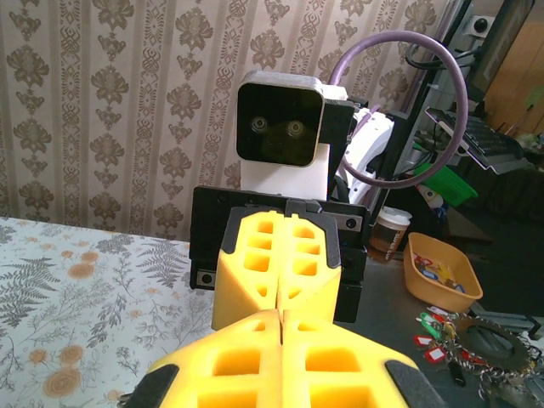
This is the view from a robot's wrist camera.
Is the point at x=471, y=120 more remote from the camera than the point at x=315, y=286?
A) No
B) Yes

B) Yes

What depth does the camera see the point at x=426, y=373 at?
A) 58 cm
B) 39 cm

A) 58 cm

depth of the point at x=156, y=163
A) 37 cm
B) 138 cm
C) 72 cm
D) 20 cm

C) 72 cm

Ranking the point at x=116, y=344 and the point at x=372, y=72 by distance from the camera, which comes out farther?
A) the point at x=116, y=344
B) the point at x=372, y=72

B) the point at x=372, y=72

